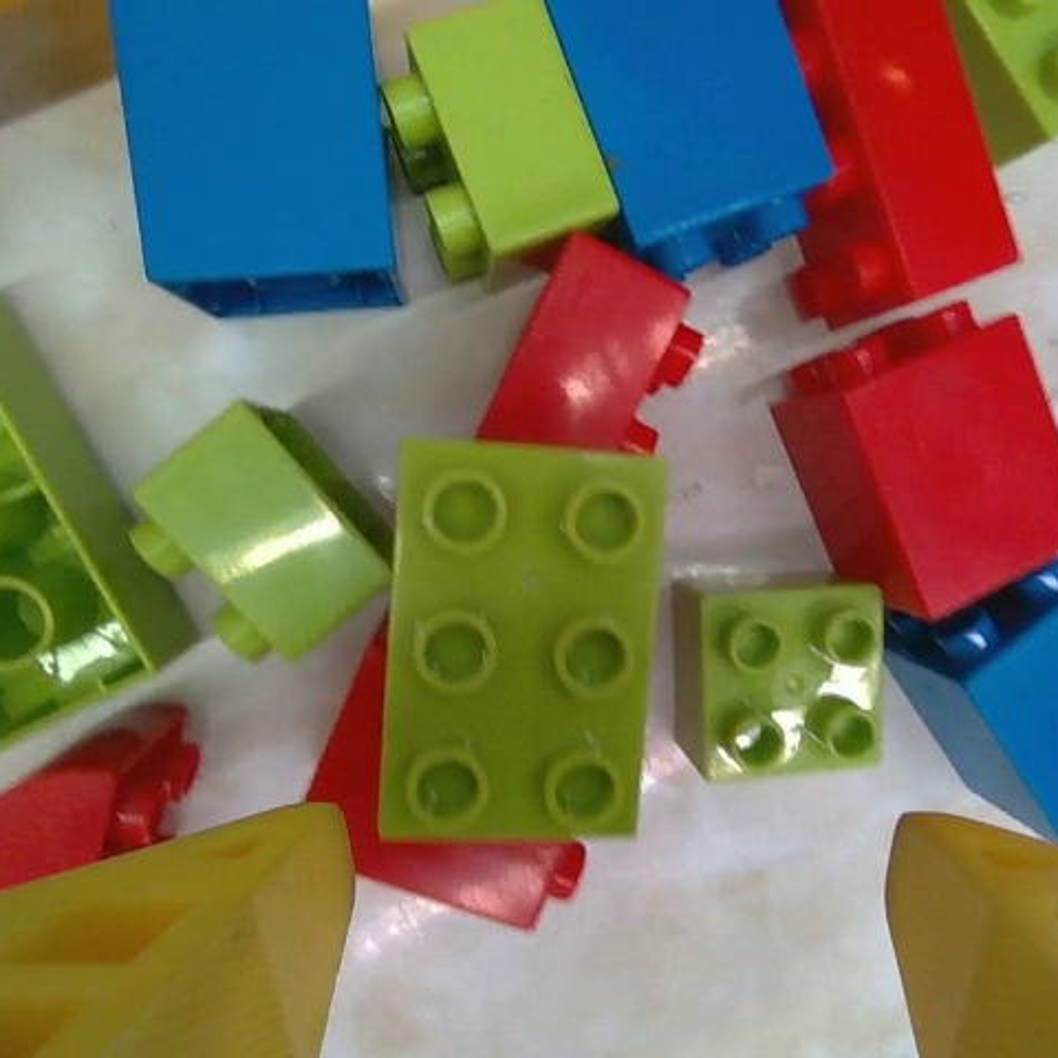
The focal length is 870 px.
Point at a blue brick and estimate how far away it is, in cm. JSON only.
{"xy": [1056, 706], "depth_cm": 13.9}
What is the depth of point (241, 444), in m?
0.114
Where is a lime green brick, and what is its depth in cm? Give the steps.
Pixel: (527, 556)
Endpoints: (506, 838), (535, 449)
Apparent size = √((535 − 506)² + (838 − 449)²) = 390 px
True size ≈ 4.6 cm
Distance = focal length × true size ÷ apparent size = 870 × 4.6 ÷ 390 = 10.3 cm
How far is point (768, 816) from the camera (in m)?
0.166
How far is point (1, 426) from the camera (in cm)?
12.9
